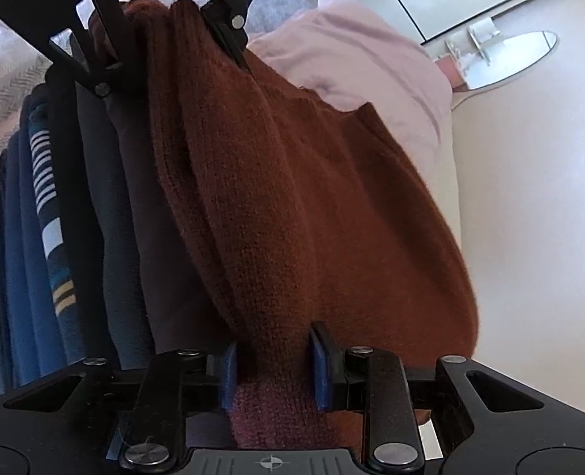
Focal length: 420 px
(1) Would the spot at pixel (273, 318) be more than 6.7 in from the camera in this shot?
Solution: No.
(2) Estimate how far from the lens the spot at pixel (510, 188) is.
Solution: About 39.9 in.
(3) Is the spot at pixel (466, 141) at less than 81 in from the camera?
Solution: Yes.
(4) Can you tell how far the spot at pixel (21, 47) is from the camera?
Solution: About 18.5 in.
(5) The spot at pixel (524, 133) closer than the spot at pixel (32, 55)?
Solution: No.
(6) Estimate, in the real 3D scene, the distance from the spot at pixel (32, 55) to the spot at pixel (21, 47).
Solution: About 0.9 in.
